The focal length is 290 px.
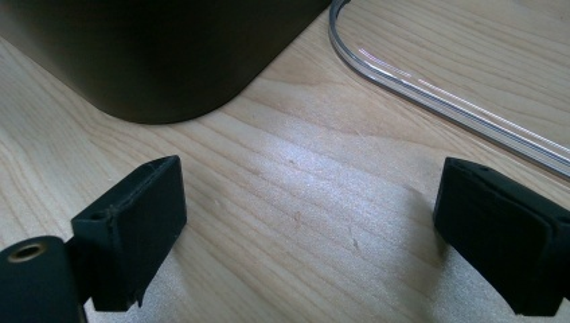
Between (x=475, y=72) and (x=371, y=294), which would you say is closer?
(x=371, y=294)

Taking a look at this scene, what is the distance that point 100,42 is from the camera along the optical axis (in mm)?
79

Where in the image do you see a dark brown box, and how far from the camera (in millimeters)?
(167,54), 87 millimeters

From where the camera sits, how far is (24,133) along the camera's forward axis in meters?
0.116

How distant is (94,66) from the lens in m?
0.088

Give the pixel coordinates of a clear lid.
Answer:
(430, 92)

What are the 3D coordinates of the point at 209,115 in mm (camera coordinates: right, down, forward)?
(-31, -19, 120)

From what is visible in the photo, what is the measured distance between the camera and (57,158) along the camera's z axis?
111mm

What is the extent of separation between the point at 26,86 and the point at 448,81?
0.606 ft

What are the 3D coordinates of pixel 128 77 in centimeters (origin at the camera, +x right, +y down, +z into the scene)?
(-4.9, -2.6, 9.2)

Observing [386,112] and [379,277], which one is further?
[386,112]

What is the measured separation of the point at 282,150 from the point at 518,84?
0.108 meters

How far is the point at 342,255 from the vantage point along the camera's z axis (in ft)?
0.312

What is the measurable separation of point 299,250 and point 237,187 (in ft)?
0.102

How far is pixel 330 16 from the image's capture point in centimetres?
14.2

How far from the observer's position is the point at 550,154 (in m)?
0.110

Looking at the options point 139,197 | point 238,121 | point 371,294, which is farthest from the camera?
point 238,121

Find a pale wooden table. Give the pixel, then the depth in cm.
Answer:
(303, 175), 10.8 cm

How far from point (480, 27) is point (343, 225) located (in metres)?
0.124

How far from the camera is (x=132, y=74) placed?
0.091 m
